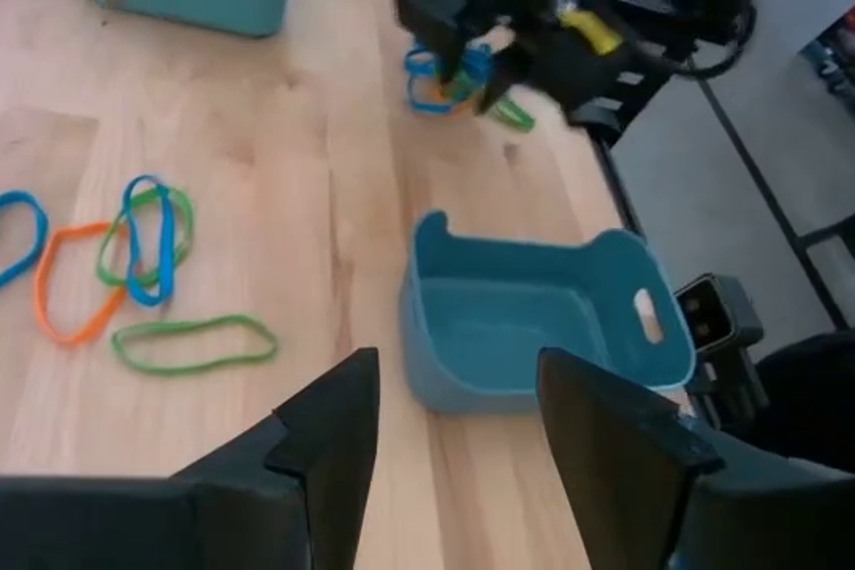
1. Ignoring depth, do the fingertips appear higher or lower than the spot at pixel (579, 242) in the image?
lower
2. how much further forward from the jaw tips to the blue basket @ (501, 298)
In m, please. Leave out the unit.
0.209
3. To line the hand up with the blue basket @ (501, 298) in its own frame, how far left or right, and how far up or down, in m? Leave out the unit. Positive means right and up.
[+0.045, -0.061]
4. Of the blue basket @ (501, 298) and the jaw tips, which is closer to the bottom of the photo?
the jaw tips
